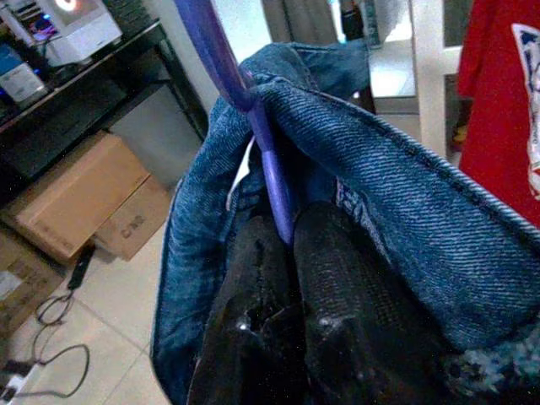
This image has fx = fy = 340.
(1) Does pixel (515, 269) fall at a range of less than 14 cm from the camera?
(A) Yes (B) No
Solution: (A) Yes
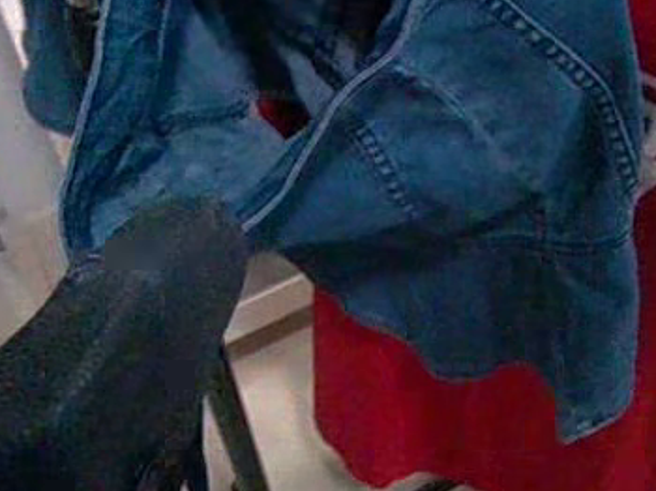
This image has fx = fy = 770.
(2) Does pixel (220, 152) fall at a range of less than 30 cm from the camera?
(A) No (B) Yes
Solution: (A) No
